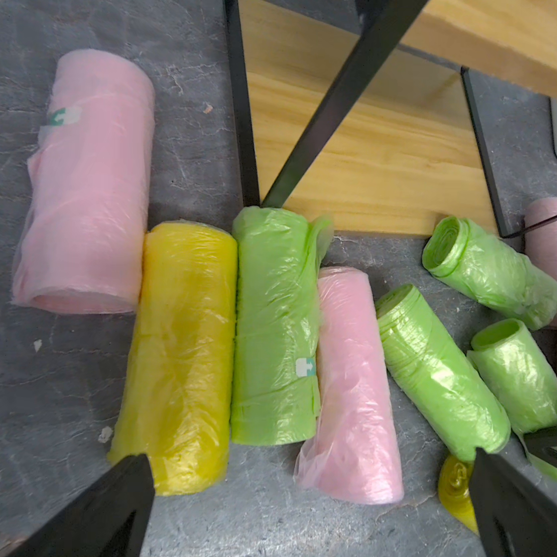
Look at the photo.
If the arm must approach the lime green roll at pixel (283,246) from the side without crossing over the pale pink roll at pixel (79,259) in the image, should it come from the left or right? Answer: right
If this photo were flipped horizontally, which side would the yellow roll at pixel (178,389) be on, right or left? Answer: right
If the lime green roll at pixel (283,246) were stacked directly on top of the yellow roll at pixel (178,389), which way would the lime green roll at pixel (283,246) have to shift sideways in the image: left or right? Answer: left
Suppose the image is mirrored across its vertical midline. Is the pale pink roll at pixel (79,259) then right or left of centre? Answer: right
